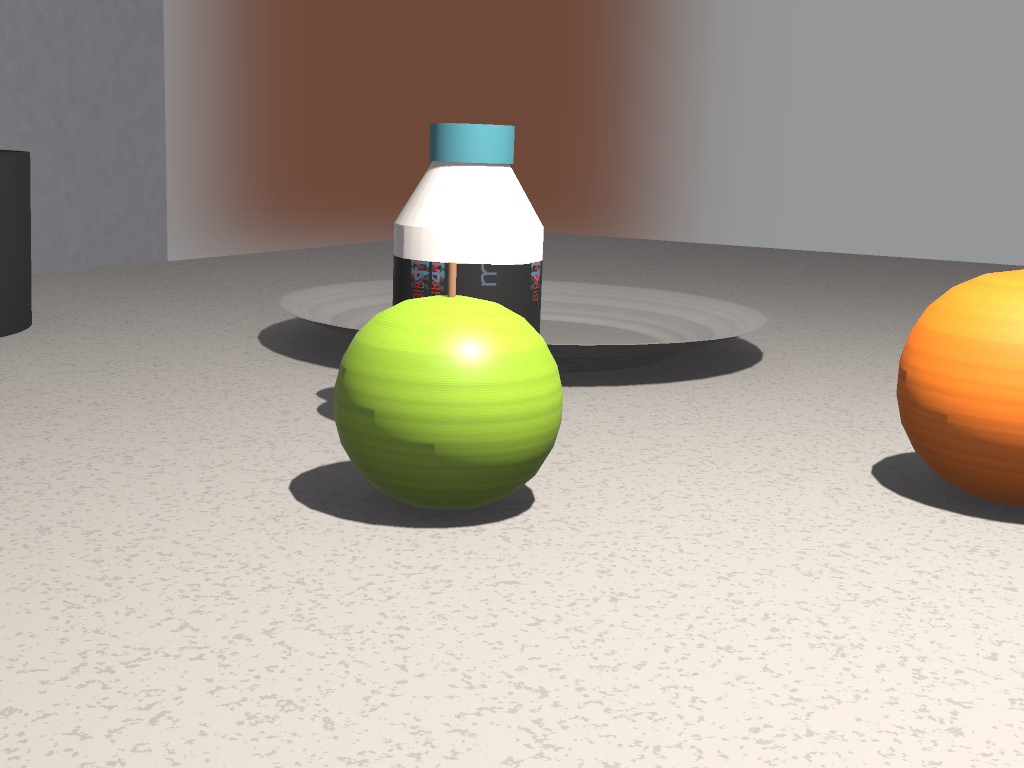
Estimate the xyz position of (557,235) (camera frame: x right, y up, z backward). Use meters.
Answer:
(0.057, 0.187, -1.538)

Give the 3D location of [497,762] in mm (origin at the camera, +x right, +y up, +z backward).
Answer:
(-3, -67, -218)

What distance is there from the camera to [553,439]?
0.36 metres

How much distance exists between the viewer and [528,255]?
1.389 ft

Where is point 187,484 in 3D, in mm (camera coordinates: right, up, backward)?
(-102, -31, -383)

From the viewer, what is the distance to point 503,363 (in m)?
0.34

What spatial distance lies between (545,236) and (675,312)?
79.8 cm

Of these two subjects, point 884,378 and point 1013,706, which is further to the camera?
point 884,378

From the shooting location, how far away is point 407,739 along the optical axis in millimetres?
225

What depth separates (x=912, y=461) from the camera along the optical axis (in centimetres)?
44.7

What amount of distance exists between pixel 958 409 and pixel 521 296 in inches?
5.79

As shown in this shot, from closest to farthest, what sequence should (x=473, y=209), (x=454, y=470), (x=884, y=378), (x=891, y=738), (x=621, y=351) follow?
(x=891, y=738), (x=454, y=470), (x=473, y=209), (x=621, y=351), (x=884, y=378)

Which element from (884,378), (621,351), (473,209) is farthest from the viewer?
(884,378)

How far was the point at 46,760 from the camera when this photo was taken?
0.697 feet

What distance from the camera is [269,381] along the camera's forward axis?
55.0 centimetres

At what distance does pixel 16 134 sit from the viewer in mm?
5055

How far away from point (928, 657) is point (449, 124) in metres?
0.24

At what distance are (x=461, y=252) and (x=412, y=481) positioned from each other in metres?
0.10

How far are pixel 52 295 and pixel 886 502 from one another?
1.975ft

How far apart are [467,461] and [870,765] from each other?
0.15 m

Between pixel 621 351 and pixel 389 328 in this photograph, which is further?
pixel 621 351

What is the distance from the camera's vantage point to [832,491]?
40.3 centimetres
